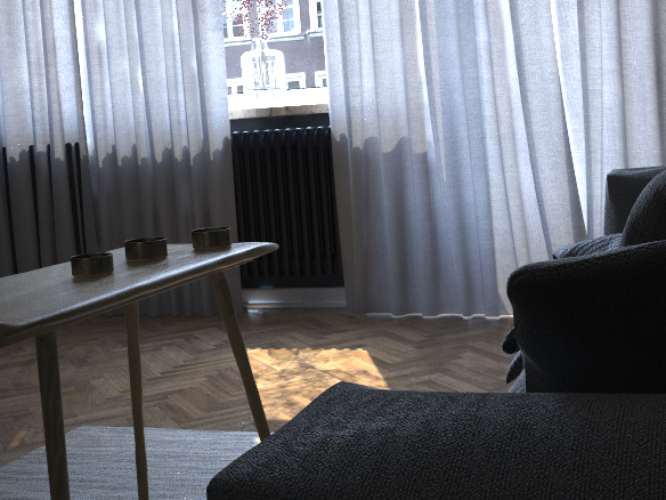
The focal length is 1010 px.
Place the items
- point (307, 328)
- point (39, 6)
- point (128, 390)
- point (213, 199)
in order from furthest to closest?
point (39, 6) > point (213, 199) > point (307, 328) > point (128, 390)

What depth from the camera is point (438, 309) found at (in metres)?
3.84

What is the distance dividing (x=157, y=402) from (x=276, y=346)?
2.23ft

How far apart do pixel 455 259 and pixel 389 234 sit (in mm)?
278

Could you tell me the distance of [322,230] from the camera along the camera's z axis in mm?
4073

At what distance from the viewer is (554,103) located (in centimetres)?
357

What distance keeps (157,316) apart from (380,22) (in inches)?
60.7

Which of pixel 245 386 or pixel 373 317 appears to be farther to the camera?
pixel 373 317

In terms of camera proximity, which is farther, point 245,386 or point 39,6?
point 39,6

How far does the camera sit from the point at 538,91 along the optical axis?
3.55 meters

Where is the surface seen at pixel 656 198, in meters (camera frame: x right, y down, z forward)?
(0.27, -0.04, 0.83)

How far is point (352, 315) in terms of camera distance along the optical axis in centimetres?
399

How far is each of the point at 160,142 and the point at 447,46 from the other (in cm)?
126

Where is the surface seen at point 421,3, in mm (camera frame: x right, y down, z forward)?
(325, -907, 3677)

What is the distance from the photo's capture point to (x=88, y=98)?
14.1ft

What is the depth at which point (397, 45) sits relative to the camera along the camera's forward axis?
379 cm

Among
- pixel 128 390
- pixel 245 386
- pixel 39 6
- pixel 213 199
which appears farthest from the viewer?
pixel 39 6

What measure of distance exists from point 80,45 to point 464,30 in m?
1.66

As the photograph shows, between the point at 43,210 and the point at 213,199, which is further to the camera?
the point at 43,210

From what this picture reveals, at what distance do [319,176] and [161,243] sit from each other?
7.46 ft

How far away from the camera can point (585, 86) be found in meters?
3.51

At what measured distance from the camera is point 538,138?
11.7ft

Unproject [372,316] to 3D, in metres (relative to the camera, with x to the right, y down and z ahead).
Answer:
(0.15, 0.26, 3.93)
